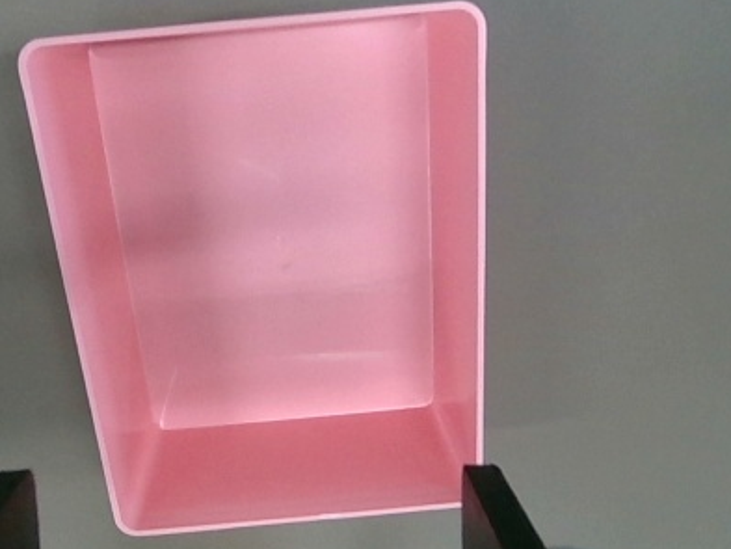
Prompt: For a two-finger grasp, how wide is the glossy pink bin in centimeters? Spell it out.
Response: Twenty-four centimetres.

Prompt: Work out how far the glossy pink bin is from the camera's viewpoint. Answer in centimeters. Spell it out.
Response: Forty-nine centimetres.

